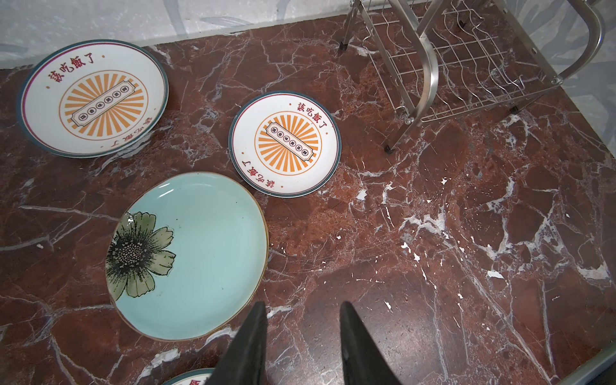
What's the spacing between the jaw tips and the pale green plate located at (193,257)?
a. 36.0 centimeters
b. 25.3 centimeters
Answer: b. 25.3 centimeters
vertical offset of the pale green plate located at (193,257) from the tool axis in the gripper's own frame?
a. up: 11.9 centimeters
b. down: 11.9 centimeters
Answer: b. down: 11.9 centimeters
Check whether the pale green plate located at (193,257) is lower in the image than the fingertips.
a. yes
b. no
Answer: b. no
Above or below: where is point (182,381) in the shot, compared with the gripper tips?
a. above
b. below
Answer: b. below
